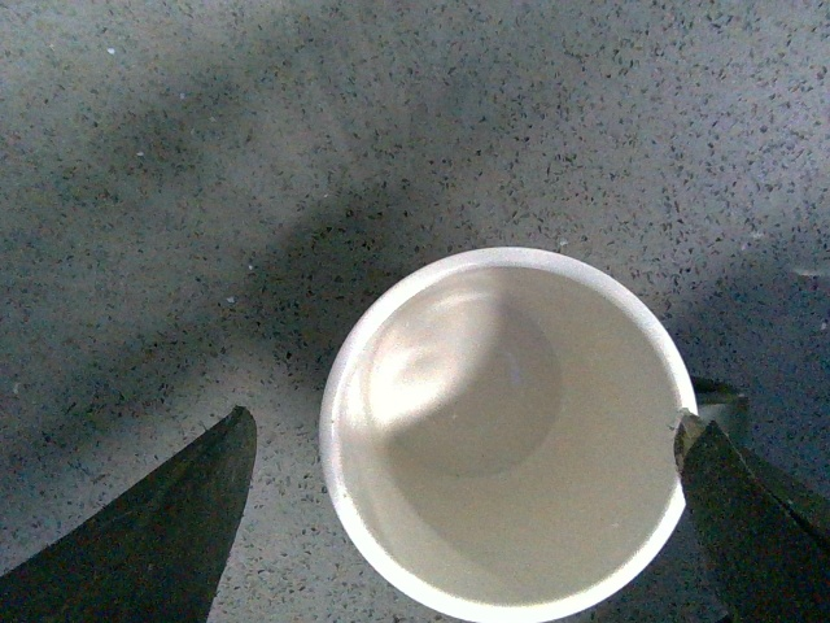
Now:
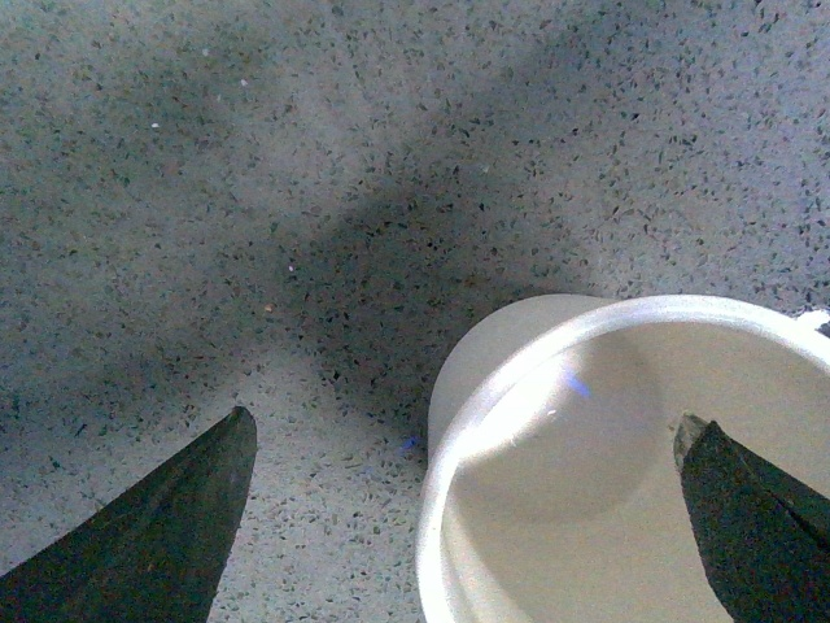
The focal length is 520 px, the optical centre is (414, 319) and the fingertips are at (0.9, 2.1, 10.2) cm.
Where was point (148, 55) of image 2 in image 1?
[136, 98]
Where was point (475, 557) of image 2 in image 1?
[410, 509]
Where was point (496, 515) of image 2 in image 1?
[426, 472]
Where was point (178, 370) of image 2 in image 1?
[155, 354]
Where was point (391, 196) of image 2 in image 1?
[332, 207]
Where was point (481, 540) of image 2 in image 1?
[416, 495]
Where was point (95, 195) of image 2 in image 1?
[89, 210]
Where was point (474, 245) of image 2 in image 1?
[400, 245]
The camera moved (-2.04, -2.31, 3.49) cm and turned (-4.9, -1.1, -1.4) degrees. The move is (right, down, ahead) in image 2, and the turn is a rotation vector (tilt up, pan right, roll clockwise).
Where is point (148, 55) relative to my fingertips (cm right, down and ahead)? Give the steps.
Match in image 1: (136, 98)
Lens distortion: small, but the parallax is too slight for a reliable depth
Depth ~ 17.0 cm
Right of the camera = (x - centre x) * depth / focal length = (148 - 414) * 17.0 / 520 = -8.7 cm
Down from the camera = (y - centre y) * depth / focal length = (55 - 319) * 17.0 / 520 = -8.6 cm
From the fingertips = (right, down, depth) - fingertips = (-8.7, -8.6, 17.0) - (0.9, 2.1, 10.2) = (-9.6, -10.7, 6.8) cm
Is that point where the fingertips would close? no
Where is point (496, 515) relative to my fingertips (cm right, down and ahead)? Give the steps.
Match in image 1: (426, 472)
Lens distortion: small
Corrected for the turn = (426, 472) rotated by (4.9, 1.1, 1.4) degrees = (433, 425)
Parallax in y = 425 - 515 = -90 px
Pixels from centre = 425 - 319 = 106 px
Depth = (focal length * move down - pixels from centre * move ahead) / parallax = (520 * (-2.31) - 106 * 3.49) / (-90) = (-1201.2 - 369.94) / (-90) = -1571.14 / (-90) = 17.5 cm
Right of the camera = (x - centre x) * depth / focal length = (496 - 414) * 17.5 / 520 = 2.8 cm
Down from the camera = (y - centre y) * depth / focal length = (515 - 319) * 17.5 / 520 = 6.6 cm
From the fingertips = (right, down, depth) - fingertips = (2.8, 6.6, 17.5) - (0.9, 2.1, 10.2) = (1.9, 4.5, 7.3) cm
Is that point where the fingertips would close? no
